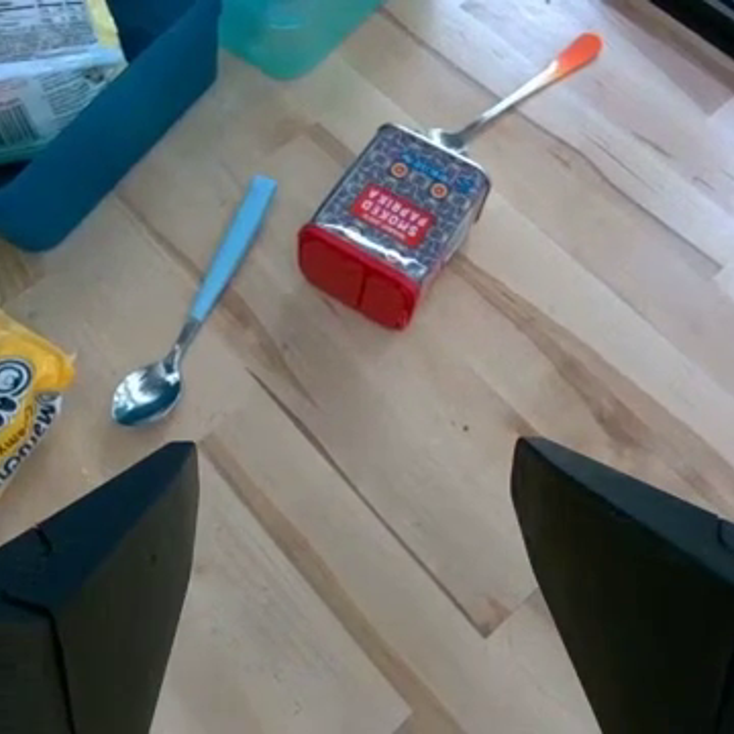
Relative to the orange-handled spoon located at (x=580, y=54), does the gripper go away from or toward it when sliding slightly right in the camera's view?
toward
Is it false or true that the blue-handled spoon located at (x=149, y=390) lies on the side of the orange-handled spoon located at (x=580, y=54) opposite the right?
true
Suppose someone nudged the blue-handled spoon located at (x=149, y=390) closer to the gripper. In the camera's view, would it shift right or left?
right
